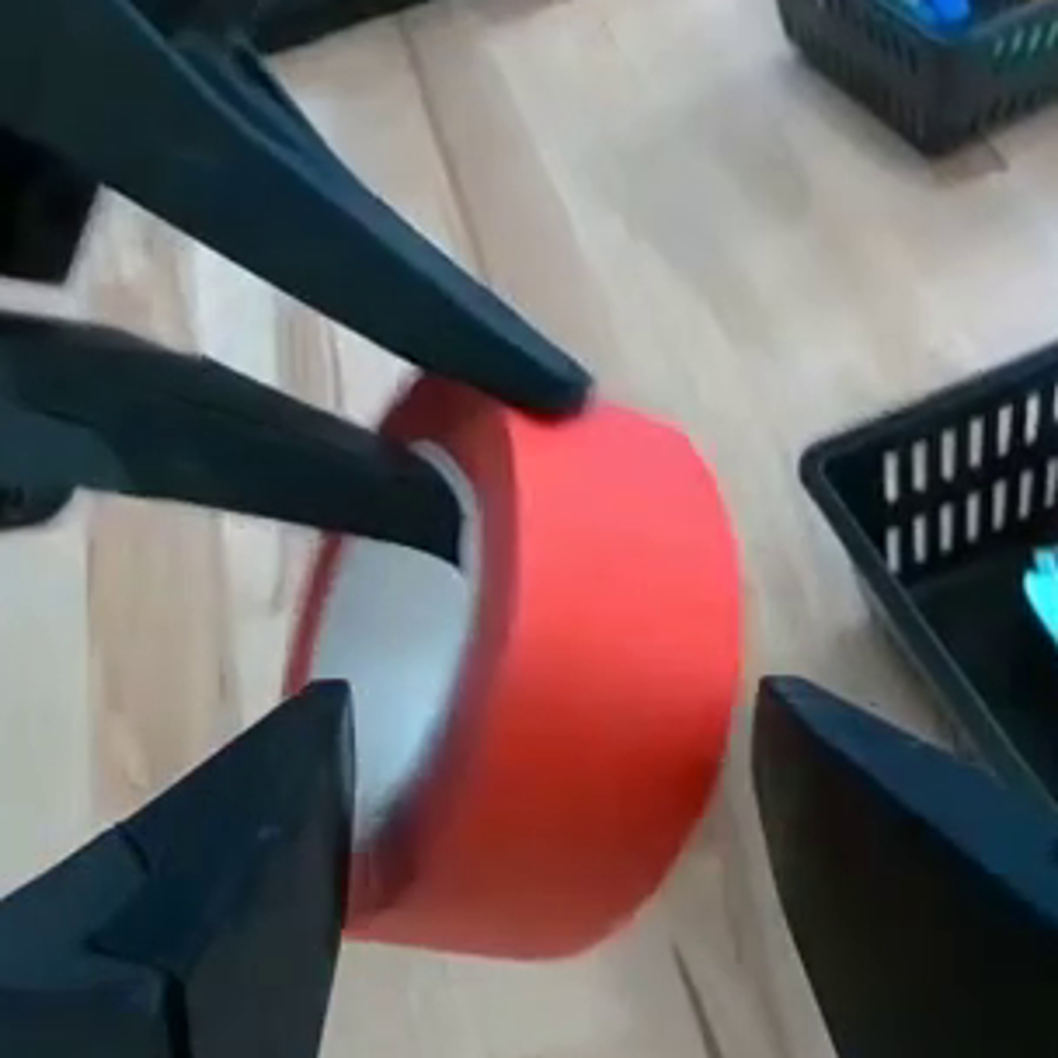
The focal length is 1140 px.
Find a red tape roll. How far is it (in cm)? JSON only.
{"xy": [551, 680], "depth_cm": 9.8}
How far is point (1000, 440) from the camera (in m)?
0.251
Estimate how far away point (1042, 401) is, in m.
0.247
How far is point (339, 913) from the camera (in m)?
0.097
